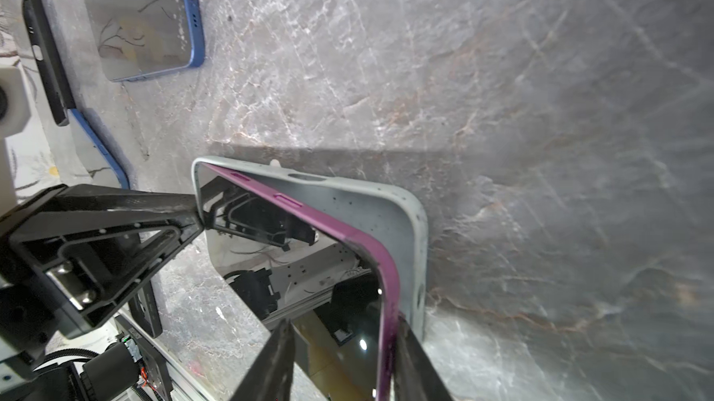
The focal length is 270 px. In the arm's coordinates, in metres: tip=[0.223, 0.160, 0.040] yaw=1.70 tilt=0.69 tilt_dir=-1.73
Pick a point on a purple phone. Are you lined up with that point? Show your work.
Purple phone: at (306, 268)
Going straight down, the gripper lands at: (352, 317)
Gap right in the picture ≈ -0.025 m
Gap up in the picture ≈ 0.008 m
Picture right, in the arm's axes = (cos(yaw), sin(yaw)) = (cos(1.70), sin(1.70)) = (-0.129, 0.992)
Picture up, in the arm's axes = (-sin(yaw), cos(yaw)) = (-0.992, -0.129)
Move = gap right × picture right + gap up × picture up = -0.025 × (-0.129, 0.992) + 0.008 × (-0.992, -0.129) = (-0.005, -0.026) m
New position = tip + move = (0.223, 0.160) + (-0.005, -0.026) = (0.218, 0.134) m
Length of the move = √((-0.005)² + (-0.026)²) = 0.026 m
Lined up (within 0.02 m)? 0.026 ≥ 0.02, so no
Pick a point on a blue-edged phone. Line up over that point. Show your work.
Blue-edged phone: at (141, 2)
Going straight down, the gripper lands at: (352, 317)
Gap right in the picture ≈ -0.167 m
Gap up in the picture ≈ 0.127 m
Picture right, in the arm's axes = (cos(yaw), sin(yaw)) = (cos(1.70), sin(1.70)) = (-0.129, 0.992)
Picture up, in the arm's axes = (-sin(yaw), cos(yaw)) = (-0.992, -0.129)
Move = gap right × picture right + gap up × picture up = -0.167 × (-0.129, 0.992) + 0.127 × (-0.992, -0.129) = (-0.104, -0.182) m
New position = tip + move = (0.223, 0.160) + (-0.104, -0.182) = (0.119, -0.022) m
Length of the move = √((-0.104)² + (-0.182)²) = 0.210 m
Already lined up (within 0.02 m)? 0.210 ≥ 0.02, so no
